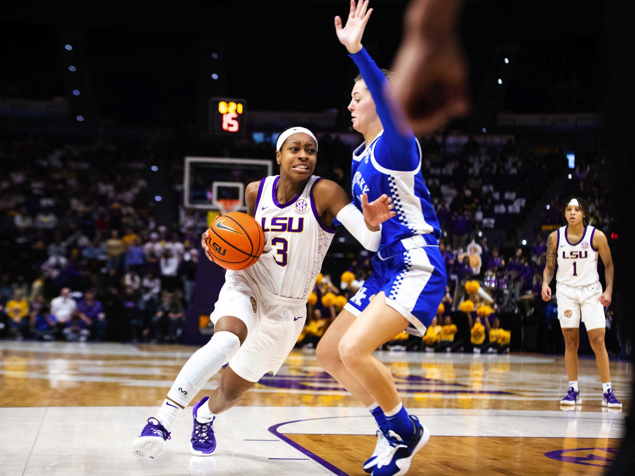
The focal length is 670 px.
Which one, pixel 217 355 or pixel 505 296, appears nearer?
pixel 217 355

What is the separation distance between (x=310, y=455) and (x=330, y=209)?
4.78 ft

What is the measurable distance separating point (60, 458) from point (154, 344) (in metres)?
10.8

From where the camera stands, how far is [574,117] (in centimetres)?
2263

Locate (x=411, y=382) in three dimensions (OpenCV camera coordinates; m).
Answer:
(1.14, 1.75, 8.08)

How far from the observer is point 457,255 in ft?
53.2

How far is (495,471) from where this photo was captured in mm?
3606

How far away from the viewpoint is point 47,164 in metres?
23.1

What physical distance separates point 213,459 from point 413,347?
37.4 ft

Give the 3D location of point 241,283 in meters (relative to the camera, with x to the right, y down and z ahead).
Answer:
(-0.47, 0.28, 4.07)

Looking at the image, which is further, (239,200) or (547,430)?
(239,200)

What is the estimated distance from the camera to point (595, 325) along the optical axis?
6908 millimetres

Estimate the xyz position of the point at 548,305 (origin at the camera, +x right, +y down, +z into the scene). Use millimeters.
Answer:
(4986, 1461, 14444)

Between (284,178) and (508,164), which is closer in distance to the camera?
(284,178)

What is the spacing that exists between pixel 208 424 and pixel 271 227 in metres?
1.24

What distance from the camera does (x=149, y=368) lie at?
9007 millimetres

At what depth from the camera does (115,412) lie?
528cm

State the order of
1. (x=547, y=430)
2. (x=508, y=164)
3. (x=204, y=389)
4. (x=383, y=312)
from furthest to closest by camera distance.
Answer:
(x=508, y=164)
(x=204, y=389)
(x=547, y=430)
(x=383, y=312)

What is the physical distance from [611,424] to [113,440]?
385 cm

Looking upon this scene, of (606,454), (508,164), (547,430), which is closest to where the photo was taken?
(606,454)

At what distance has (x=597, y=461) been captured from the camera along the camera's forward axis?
12.8 ft

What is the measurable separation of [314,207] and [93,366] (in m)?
6.19

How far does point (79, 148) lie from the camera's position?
24.5 meters
